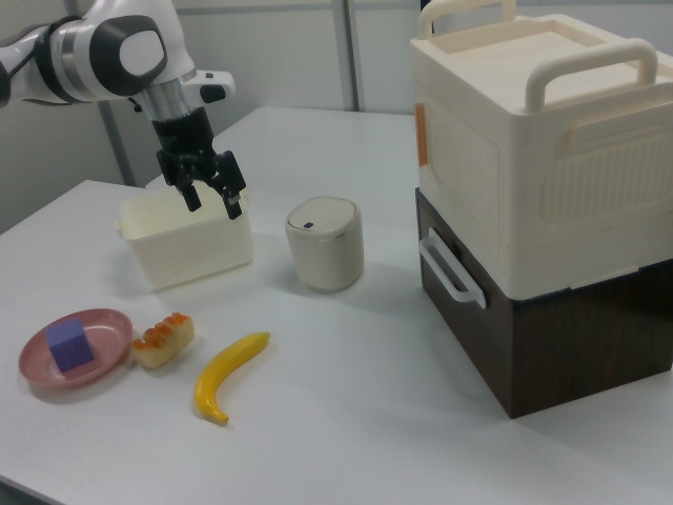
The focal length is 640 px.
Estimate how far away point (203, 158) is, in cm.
89.8
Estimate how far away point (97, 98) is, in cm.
77.1
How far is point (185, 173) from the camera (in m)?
0.942
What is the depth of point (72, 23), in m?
0.754
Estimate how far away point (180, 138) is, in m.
0.874
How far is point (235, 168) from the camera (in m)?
0.900
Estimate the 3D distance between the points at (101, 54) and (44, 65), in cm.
8.5
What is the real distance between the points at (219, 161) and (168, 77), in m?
0.127
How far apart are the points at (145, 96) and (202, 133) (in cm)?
8.9
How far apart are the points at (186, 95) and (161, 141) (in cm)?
8.5
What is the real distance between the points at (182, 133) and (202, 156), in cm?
4.4
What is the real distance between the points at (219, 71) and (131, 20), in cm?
16.4
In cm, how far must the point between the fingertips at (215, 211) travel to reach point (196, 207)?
4.3
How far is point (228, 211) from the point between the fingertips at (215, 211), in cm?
5.0
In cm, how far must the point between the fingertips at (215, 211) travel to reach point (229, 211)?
5.3
